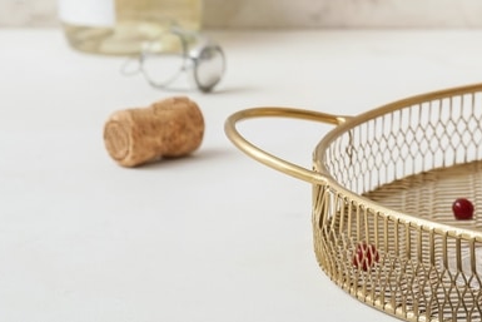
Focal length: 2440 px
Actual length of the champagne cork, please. About 4.7 centimetres
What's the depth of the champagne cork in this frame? About 112.9 centimetres
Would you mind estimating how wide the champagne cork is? About 2.5 centimetres
